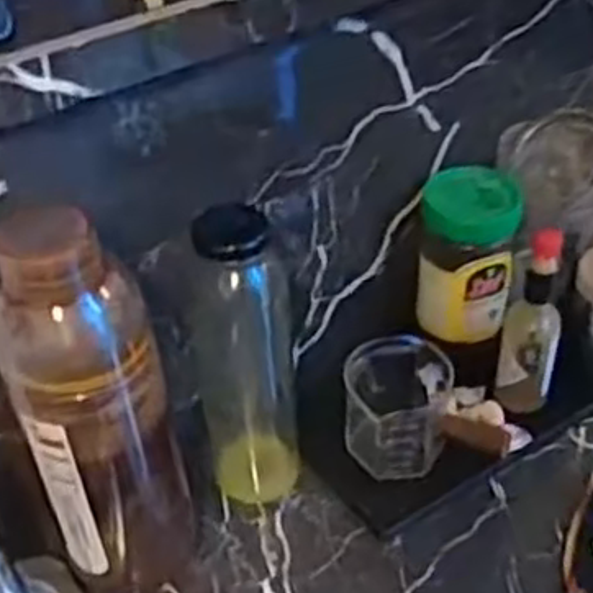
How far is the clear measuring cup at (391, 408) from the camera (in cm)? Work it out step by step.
Opposite edges: (396, 335), (395, 482)
True size ~ 9.6 cm
Size in the image = sqrt((396 - 395)**2 + (482 - 335)**2) = 147 px
Focal length ~ 990 px
Distance = focal length * true size / size in the image = 990 * 9.6 / 147 = 64.7 cm
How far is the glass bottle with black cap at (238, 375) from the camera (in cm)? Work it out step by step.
Opposite edges: (234, 203), (252, 507)
True size ~ 18.2 cm
Size in the image = sqrt((252 - 234)**2 + (507 - 203)**2) = 305 px
Distance = focal length * true size / size in the image = 990 * 18.2 / 305 = 59.1 cm
